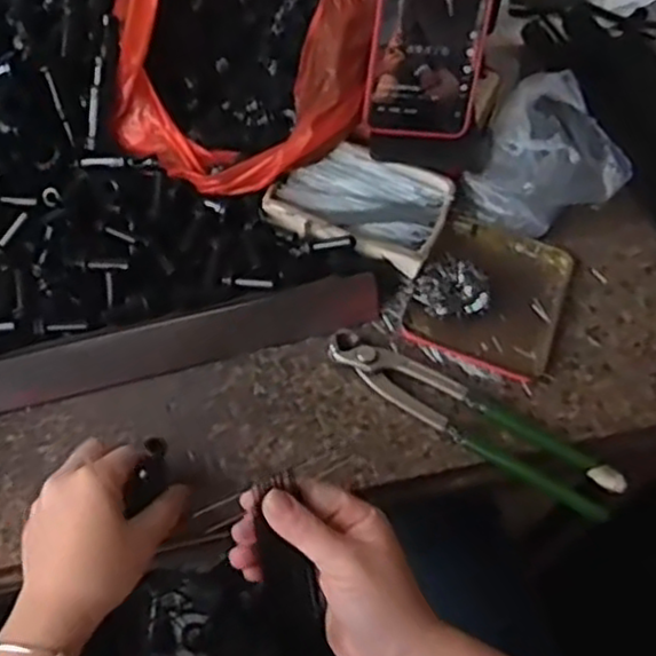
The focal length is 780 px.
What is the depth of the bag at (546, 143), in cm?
60.2
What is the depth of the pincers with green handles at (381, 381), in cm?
51.6
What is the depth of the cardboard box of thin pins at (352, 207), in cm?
59.4
